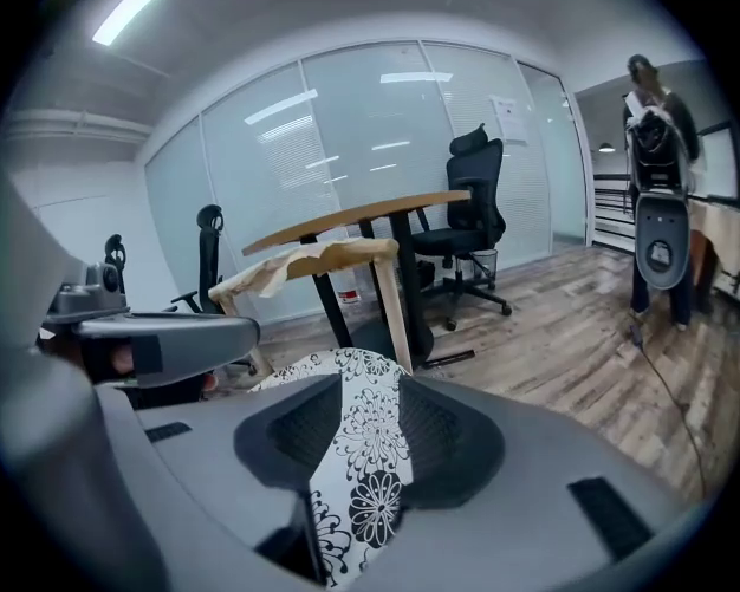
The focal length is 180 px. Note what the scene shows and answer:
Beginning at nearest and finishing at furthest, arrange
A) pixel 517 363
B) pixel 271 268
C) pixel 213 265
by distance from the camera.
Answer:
pixel 271 268 < pixel 517 363 < pixel 213 265

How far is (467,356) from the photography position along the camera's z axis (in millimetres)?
785

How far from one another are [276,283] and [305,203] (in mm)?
1285

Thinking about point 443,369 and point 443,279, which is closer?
point 443,369

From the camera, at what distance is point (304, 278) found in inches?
60.69

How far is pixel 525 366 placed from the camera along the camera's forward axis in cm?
62.7

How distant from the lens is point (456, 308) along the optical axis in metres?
1.175

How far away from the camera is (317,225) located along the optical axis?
13.30 inches

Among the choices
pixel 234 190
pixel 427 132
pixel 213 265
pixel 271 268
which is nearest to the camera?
pixel 271 268

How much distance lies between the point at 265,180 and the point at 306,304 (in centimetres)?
116.9

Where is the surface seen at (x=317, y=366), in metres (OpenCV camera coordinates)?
(-0.107, 0.146, 0.344)

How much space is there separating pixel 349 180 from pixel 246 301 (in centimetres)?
150.1

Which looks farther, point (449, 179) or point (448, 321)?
point (449, 179)

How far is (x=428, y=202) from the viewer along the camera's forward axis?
358 mm

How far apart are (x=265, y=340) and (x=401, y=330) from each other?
4.882 ft

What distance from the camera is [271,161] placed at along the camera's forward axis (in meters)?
1.138

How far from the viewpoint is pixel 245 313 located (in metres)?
1.622

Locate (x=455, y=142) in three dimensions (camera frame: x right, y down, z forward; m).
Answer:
(0.637, -1.133, 0.986)

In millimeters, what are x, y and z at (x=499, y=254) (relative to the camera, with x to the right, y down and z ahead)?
(1270, -399, 1496)

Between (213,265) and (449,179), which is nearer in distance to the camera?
(213,265)

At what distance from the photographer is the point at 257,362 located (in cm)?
37.6

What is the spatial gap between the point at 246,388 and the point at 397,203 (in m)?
1.284

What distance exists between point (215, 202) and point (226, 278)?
74.7 cm
